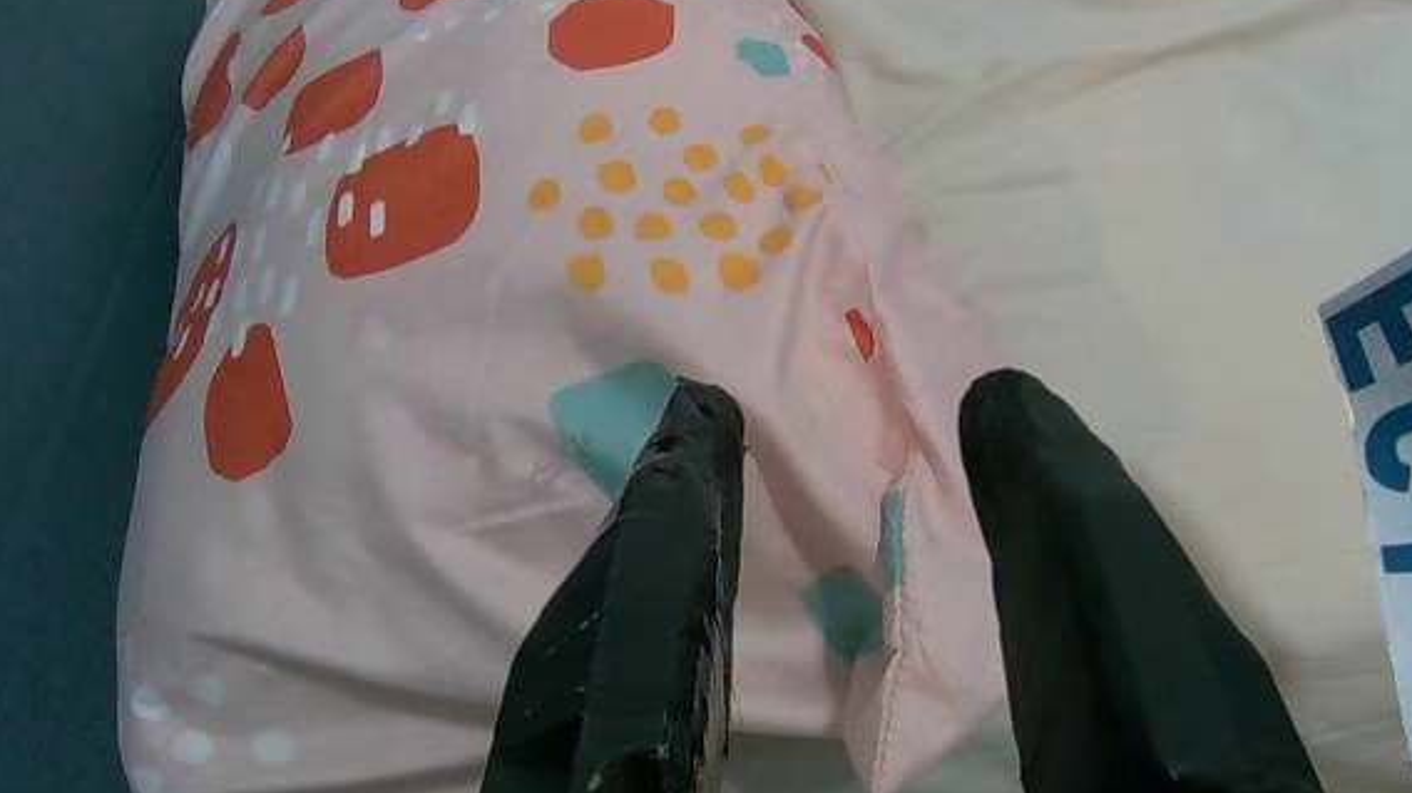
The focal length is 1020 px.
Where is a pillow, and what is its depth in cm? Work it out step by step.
Location: (525, 162)
Edges: (167, 354), (982, 330)
Span in the image = √((982 - 167)² + (354 - 330)²) = 815 px
Actual span ≈ 30.5 cm
Distance from the camera = focal length · actual span / span in the image = 1020 · 30.5 / 815 = 38.2 cm
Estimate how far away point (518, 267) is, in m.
0.338
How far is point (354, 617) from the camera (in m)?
0.322
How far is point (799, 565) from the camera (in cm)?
30.9
